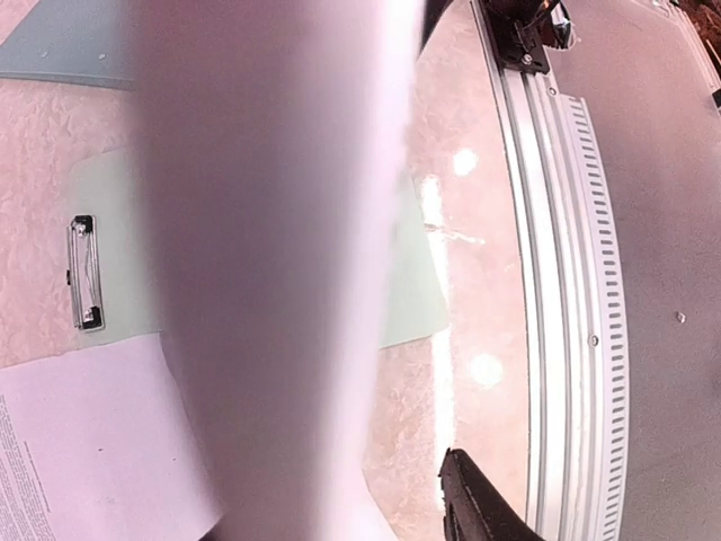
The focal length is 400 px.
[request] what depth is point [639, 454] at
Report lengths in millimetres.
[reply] 327mm
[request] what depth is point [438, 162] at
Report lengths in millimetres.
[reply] 349mm
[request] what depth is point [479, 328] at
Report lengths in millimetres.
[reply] 326mm
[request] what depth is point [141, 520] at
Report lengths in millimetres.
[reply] 251mm
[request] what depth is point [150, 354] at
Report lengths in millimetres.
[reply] 275mm
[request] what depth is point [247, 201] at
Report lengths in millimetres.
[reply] 311mm
